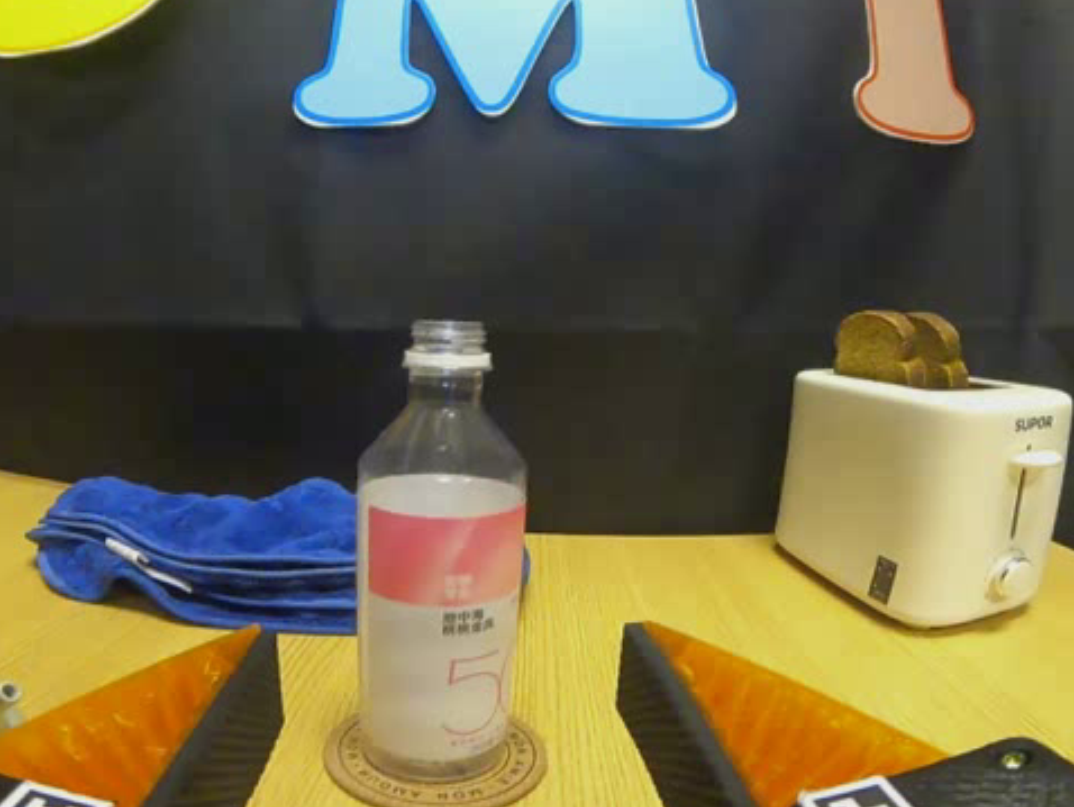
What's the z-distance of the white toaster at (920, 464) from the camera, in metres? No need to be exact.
0.35 m
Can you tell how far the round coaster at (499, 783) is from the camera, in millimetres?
241 mm
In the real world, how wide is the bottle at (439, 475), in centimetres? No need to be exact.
6 cm
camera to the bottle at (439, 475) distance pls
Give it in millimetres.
231 mm
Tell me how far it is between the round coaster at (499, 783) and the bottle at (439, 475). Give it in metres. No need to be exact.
0.16 m
